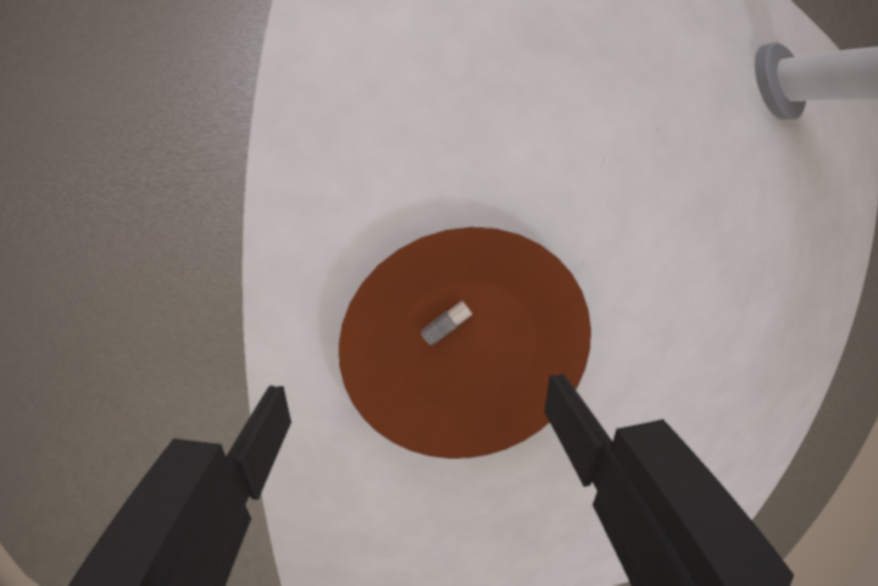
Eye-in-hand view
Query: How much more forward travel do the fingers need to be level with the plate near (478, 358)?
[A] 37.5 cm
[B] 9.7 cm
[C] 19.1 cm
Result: C
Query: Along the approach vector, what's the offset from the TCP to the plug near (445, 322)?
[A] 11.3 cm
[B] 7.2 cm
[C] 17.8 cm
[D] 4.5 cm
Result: C
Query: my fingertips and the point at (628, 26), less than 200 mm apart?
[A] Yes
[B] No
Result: B
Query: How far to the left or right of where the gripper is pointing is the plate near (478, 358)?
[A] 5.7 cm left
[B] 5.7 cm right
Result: B
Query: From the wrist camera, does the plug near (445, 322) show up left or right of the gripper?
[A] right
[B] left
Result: A
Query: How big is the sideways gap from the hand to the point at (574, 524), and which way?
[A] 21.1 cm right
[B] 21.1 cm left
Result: A
